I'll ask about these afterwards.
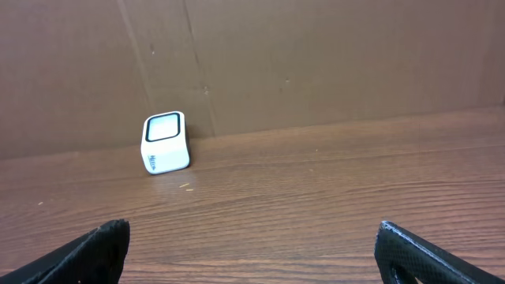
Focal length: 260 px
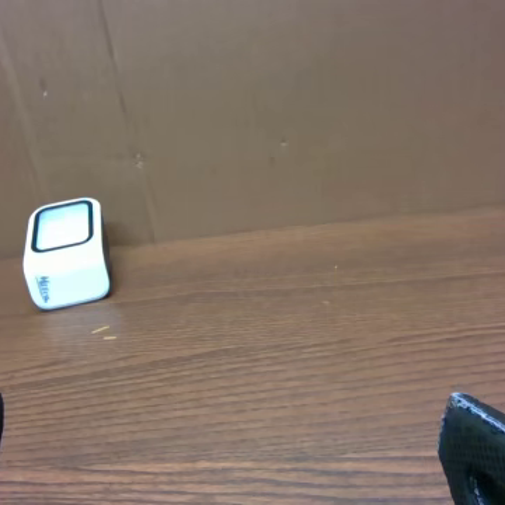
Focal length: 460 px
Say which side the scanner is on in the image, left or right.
left
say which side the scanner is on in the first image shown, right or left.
left
